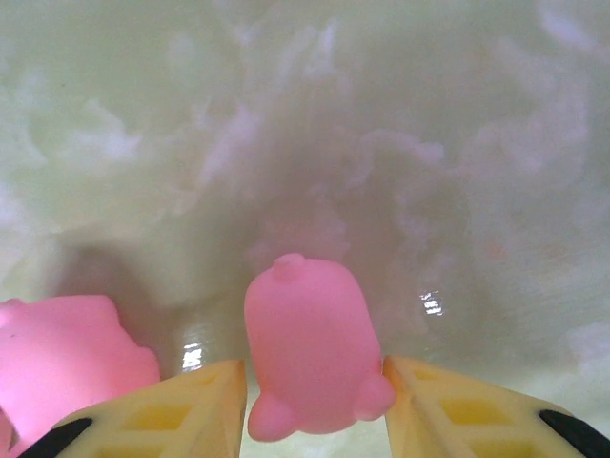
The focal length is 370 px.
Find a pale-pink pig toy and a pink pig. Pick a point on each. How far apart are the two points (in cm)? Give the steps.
Pale-pink pig toy: pixel (69, 357), depth ≈ 8.2 cm
Pink pig: pixel (315, 343), depth ≈ 8.0 cm
Offset in the image plane ≈ 5.5 cm
Depth offset = 8.2 - 8.0 = 0.2 cm
Distance = √(offset in the image plane² + depth offset²) = √(5.5² + 0.2²) = 5.5 cm
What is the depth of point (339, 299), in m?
0.08
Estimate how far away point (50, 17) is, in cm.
9.2
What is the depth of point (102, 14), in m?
0.09
